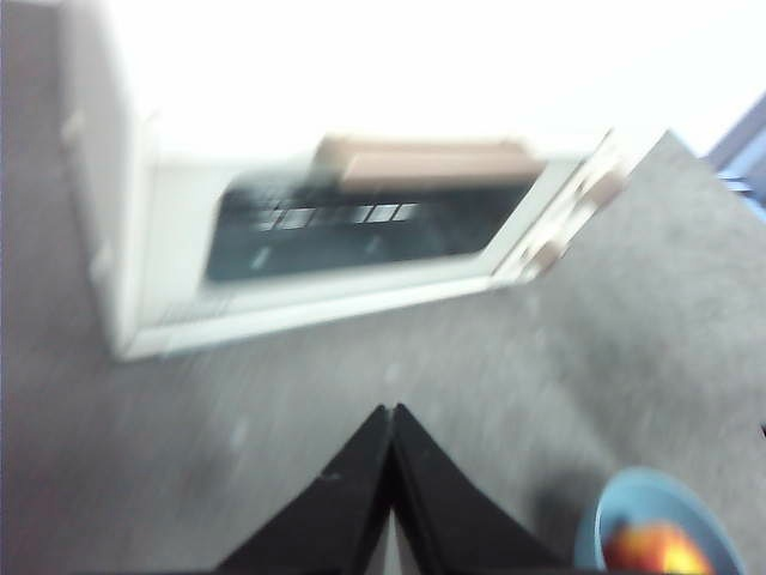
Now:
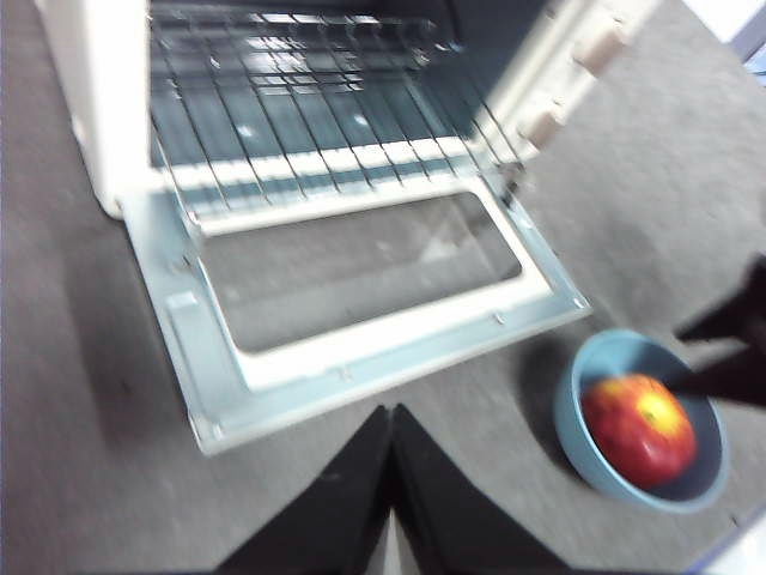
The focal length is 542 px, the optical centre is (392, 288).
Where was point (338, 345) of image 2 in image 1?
hidden
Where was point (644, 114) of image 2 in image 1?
[636, 233]
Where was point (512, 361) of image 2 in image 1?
[525, 494]
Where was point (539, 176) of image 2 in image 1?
[543, 299]
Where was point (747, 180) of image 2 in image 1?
[740, 297]
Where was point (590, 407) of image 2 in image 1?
[608, 551]
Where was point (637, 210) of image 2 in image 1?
[637, 329]
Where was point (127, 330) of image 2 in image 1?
[133, 467]
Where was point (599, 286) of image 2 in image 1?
[606, 410]
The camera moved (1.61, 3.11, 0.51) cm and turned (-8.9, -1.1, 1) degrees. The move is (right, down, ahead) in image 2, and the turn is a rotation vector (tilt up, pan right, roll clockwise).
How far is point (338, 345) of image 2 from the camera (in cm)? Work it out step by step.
Same point in image 1: hidden, so can't triangulate
Depth ≈ 32.5 cm
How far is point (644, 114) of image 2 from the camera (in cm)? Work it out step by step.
Same point in image 1: (636, 233)
Lens distortion: small
Without the rotation = (636, 233) rotated by (8.9, 1.1, -1) degrees = (654, 140)
Parallax in y = 140 - 114 = 26 px
Pixels from centre = 140 - 288 = -148 px
Depth = (focal length × move down - pixels from centre × move ahead) / parallax = (542 × 3.11 - (-148) × 0.51) / 26 = (1685.62 - (-75.48)) / 26 = 1761.1 / 26 = 67.7 cm
